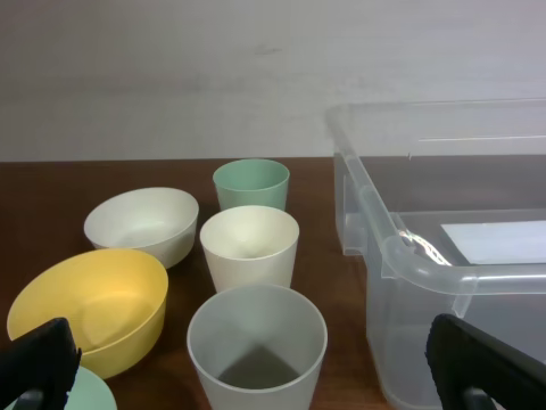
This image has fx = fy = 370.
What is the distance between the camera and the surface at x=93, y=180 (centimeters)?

57.8

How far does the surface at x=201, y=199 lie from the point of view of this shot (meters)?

0.511

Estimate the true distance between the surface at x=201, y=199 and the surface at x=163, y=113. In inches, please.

7.5

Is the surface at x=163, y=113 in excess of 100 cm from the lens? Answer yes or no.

no

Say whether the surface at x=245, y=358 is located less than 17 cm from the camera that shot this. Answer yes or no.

no

